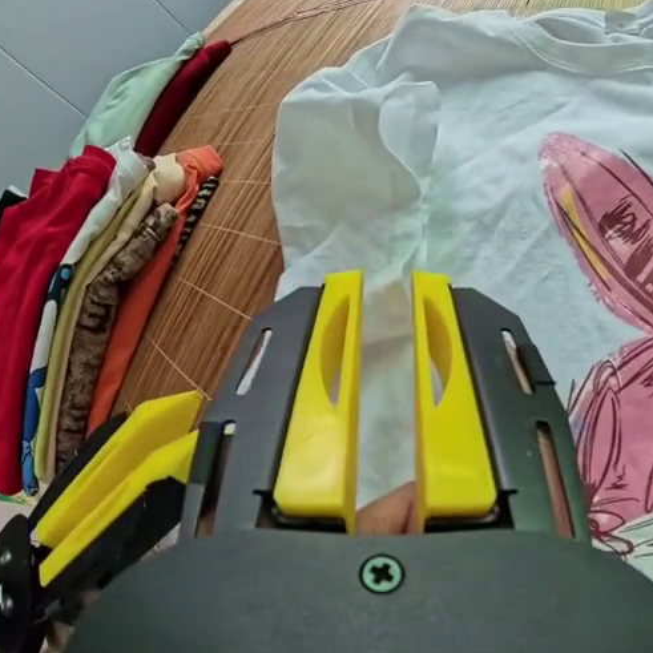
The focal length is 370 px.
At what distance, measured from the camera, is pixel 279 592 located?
0.05m

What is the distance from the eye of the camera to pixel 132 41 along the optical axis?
1121 millimetres

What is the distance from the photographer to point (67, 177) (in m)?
0.32

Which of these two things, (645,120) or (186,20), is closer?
(645,120)

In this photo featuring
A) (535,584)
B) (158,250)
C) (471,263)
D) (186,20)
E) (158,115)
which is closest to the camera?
(535,584)

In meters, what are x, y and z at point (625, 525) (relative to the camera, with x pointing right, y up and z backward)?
(0.116, -0.085, -0.105)

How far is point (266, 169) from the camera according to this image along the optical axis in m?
0.34

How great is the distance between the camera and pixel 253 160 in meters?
0.36

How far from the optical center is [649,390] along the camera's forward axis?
11.6 cm

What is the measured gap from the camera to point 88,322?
0.33 meters

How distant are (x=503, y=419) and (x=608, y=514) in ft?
0.35

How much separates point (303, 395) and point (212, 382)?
0.22 metres

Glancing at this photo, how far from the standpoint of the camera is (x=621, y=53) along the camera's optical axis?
0.15 metres

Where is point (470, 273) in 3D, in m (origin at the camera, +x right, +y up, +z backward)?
(0.076, 0.028, -0.185)

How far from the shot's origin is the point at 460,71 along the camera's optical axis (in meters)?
0.23

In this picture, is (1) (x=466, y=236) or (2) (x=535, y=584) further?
(1) (x=466, y=236)

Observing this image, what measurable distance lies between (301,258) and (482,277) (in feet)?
0.38

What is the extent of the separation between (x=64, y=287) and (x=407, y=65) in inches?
14.03

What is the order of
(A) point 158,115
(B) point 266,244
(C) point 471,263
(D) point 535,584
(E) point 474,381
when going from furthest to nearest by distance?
1. (A) point 158,115
2. (B) point 266,244
3. (C) point 471,263
4. (E) point 474,381
5. (D) point 535,584

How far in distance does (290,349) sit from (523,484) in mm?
60

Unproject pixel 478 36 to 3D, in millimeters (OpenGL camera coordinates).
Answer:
(108, 221, -210)

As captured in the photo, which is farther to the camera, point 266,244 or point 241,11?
point 241,11

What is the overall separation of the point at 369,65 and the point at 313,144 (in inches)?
5.37
